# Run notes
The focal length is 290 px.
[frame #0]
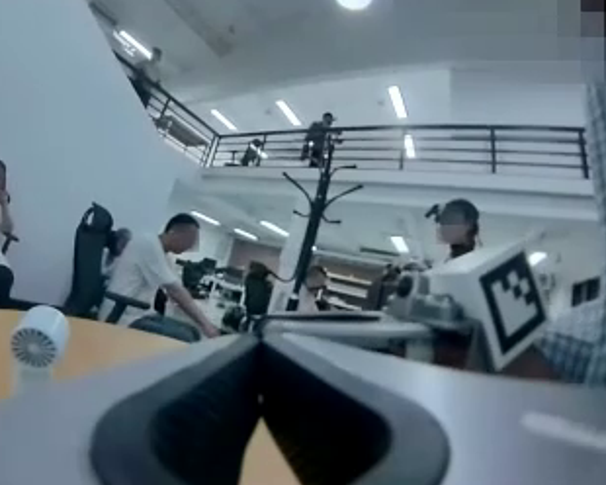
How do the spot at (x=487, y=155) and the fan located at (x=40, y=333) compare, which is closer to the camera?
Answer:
fan located at (x=40, y=333)
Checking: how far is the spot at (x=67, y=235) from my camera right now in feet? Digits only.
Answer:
6.9
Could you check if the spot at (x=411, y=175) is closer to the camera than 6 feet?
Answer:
No.
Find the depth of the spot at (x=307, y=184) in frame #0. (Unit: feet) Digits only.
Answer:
13.3
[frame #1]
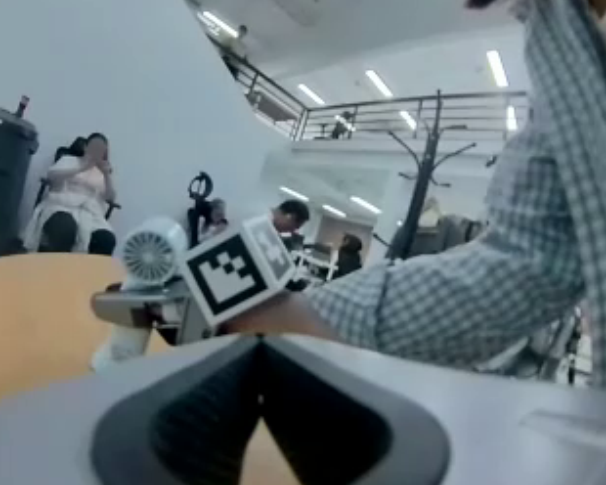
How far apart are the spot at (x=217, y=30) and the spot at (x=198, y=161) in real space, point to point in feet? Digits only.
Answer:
16.9
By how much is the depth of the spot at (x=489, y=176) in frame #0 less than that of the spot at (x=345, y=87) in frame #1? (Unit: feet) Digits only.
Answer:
11.7
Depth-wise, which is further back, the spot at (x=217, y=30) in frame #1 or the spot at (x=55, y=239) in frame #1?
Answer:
spot at (x=217, y=30) in frame #1
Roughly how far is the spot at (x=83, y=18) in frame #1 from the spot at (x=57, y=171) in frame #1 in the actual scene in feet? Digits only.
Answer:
4.4
